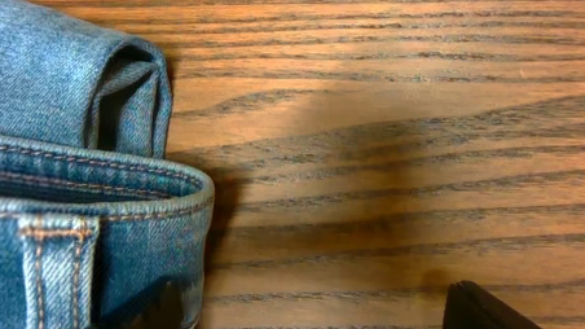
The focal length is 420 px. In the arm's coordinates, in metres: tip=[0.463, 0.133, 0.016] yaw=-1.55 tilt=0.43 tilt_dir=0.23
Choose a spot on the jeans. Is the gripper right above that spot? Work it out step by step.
Jeans: pixel (49, 220)
Going straight down, the gripper lands at: (319, 271)
Error right in the image ≈ -0.044 m
Error up in the image ≈ 0.022 m
Image right, in the arm's axes = (cos(yaw), sin(yaw)) = (cos(-1.55), sin(-1.55)) = (0.021, -1.000)
Image up, in the arm's axes = (-sin(yaw), cos(yaw)) = (1.000, 0.021)
Move = error right × image right + error up × image up = -0.044 × (0.021, -1.000) + 0.022 × (1.000, 0.021) = (0.021, 0.044) m
Goal = tip + move = (0.463, 0.133) + (0.021, 0.044) = (0.484, 0.177) m
Length of the move = √(0.021² + 0.044²) = 0.049 m
Lined up (within 0.02 m)? 0.049 ≥ 0.02, so no
